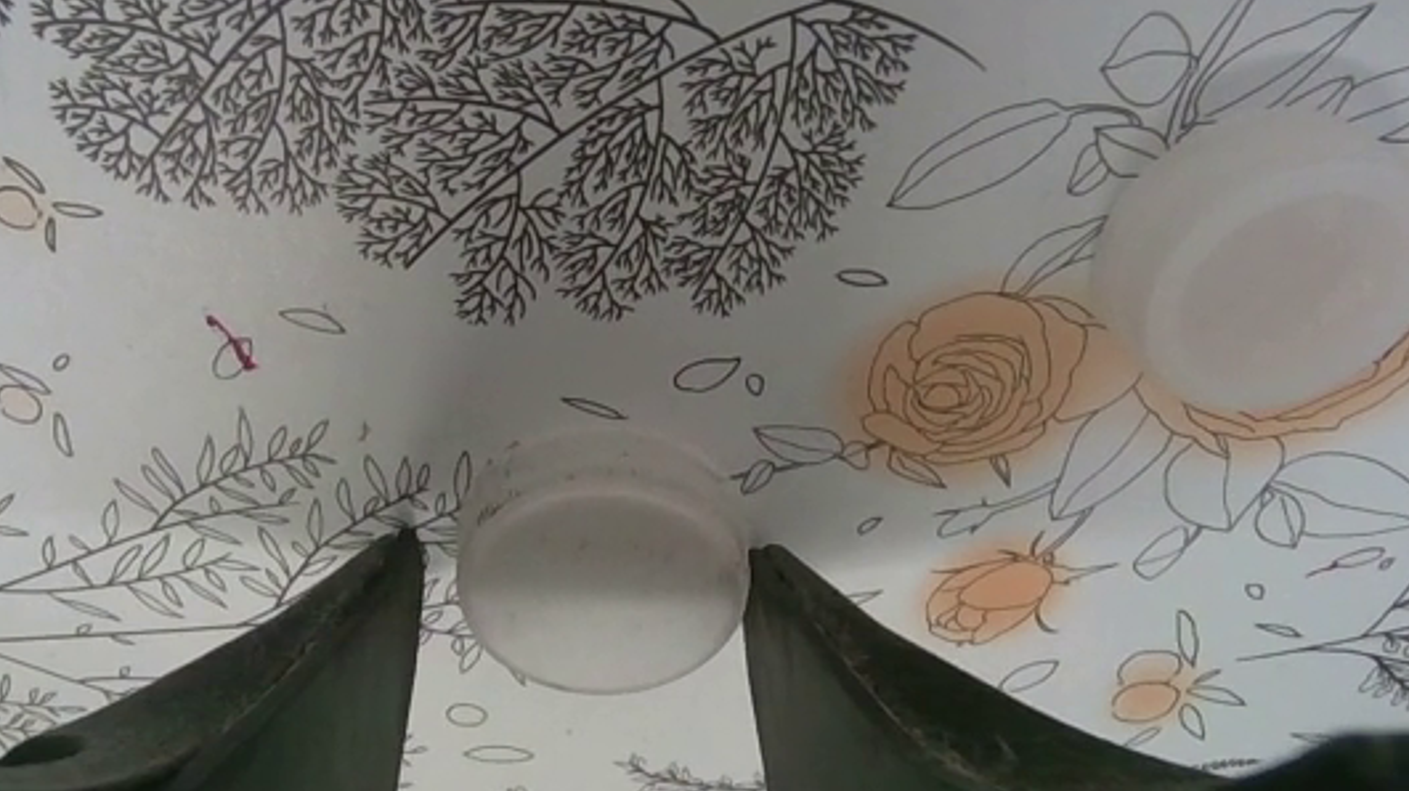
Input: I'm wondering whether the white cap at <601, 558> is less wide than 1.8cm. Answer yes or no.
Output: No
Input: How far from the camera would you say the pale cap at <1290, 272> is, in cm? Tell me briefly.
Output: I'd estimate 10.9cm.
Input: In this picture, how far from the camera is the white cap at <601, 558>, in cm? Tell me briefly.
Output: About 13.5cm from the camera.
